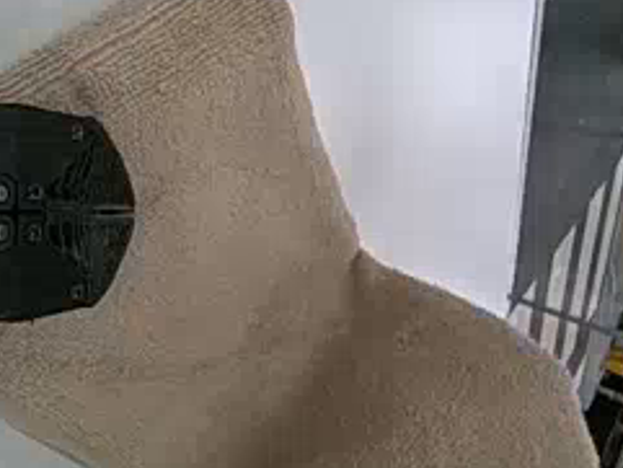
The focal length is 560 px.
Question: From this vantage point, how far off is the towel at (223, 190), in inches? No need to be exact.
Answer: 9 in

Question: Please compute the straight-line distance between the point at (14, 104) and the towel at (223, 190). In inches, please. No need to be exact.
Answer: 3 in

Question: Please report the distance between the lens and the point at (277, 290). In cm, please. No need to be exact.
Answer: 26 cm

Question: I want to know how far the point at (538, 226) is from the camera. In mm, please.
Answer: 3960 mm

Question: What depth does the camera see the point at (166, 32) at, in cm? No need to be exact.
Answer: 19 cm

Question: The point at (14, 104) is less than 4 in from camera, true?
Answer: no

